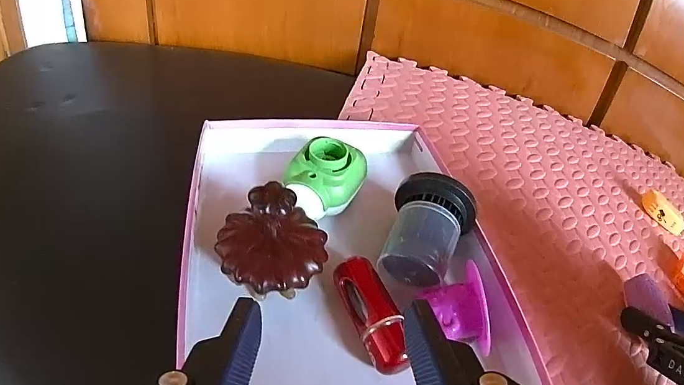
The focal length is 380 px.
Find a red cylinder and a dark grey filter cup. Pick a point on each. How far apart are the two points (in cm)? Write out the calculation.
Red cylinder: pixel (371, 313), depth ≈ 19.9 cm
Dark grey filter cup: pixel (424, 236), depth ≈ 21.9 cm
Difference in the image plane ≈ 5.2 cm
Depth difference = 21.9 − 19.9 = 2.0 cm
Total distance = √(difference in the image plane² + depth difference²) = √(5.2² + 2.0²) = 5.6 cm
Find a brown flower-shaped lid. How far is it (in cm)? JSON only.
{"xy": [268, 251], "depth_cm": 20.7}
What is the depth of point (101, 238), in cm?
27.5
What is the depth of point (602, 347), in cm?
22.3
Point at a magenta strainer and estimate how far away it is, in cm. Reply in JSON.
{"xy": [458, 310], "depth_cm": 19.3}
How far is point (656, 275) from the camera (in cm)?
28.4
